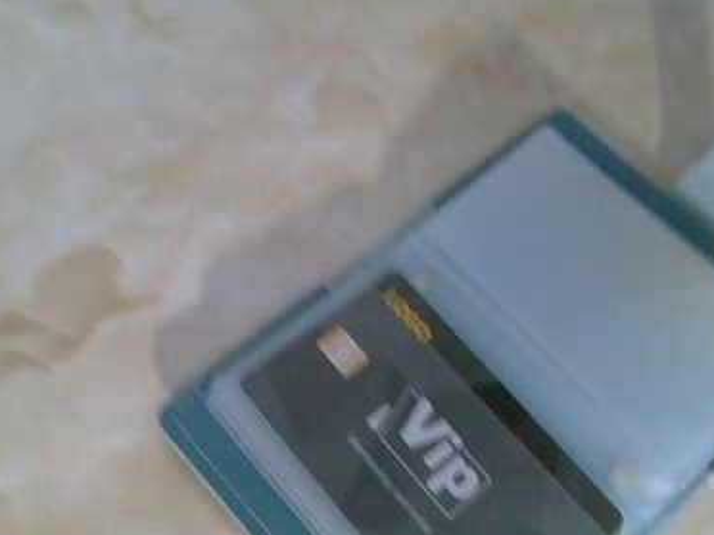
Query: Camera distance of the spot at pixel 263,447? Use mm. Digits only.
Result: 179
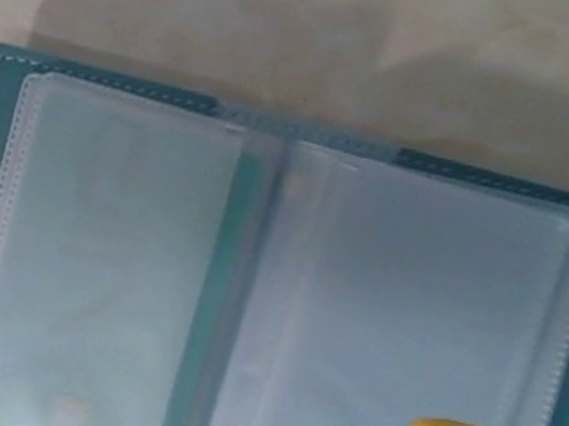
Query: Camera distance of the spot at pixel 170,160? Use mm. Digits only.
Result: 161
